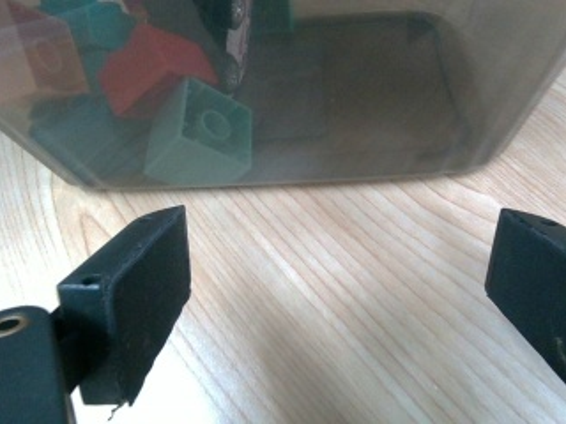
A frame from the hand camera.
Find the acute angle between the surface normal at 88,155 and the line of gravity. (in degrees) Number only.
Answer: 87
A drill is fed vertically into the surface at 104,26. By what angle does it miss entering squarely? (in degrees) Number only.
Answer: 83
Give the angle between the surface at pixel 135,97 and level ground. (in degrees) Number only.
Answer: 86
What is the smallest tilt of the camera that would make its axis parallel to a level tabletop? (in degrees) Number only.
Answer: 55
